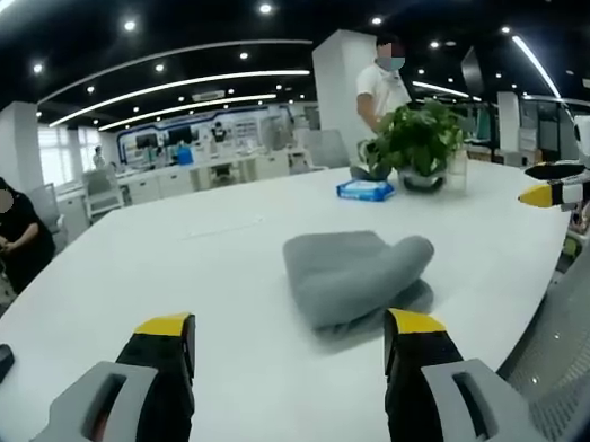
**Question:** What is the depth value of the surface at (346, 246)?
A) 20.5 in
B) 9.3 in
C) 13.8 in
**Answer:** C

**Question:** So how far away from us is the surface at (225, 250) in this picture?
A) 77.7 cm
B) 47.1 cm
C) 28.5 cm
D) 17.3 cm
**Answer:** B

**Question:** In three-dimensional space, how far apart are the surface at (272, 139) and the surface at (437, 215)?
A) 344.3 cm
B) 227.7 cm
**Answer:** A

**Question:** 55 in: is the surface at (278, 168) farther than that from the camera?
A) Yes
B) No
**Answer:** A

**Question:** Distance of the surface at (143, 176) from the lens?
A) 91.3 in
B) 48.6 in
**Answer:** A

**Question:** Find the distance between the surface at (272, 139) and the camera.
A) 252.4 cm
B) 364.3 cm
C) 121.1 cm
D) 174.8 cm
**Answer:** B

